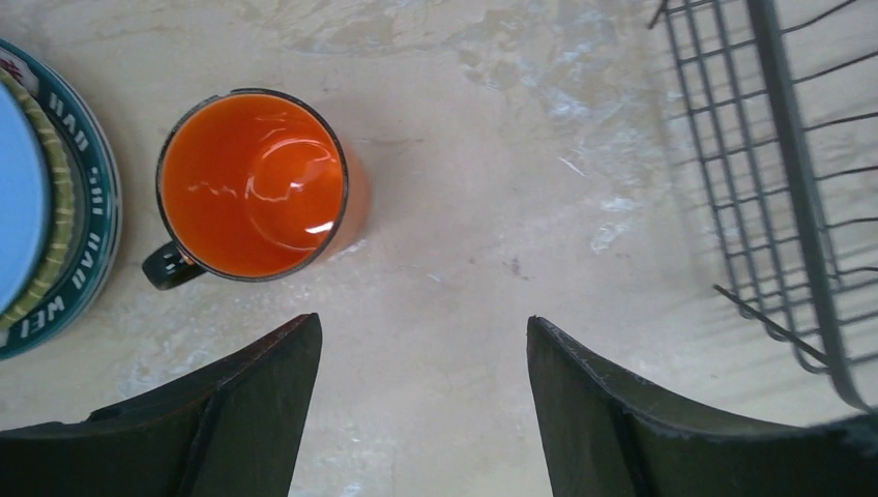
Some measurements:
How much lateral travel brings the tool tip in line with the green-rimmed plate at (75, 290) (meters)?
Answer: Left by 0.212 m.
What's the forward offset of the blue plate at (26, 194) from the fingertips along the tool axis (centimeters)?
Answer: Roughly 10.6 cm.
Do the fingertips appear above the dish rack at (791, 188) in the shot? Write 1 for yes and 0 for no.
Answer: 0.
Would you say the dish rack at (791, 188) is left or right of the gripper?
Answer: Right.
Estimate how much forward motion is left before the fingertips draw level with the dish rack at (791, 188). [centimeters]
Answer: Roughly 5.9 cm.
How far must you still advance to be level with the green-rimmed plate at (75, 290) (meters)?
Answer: Roughly 0.076 m.
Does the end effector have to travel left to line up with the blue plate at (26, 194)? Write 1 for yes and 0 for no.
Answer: 1
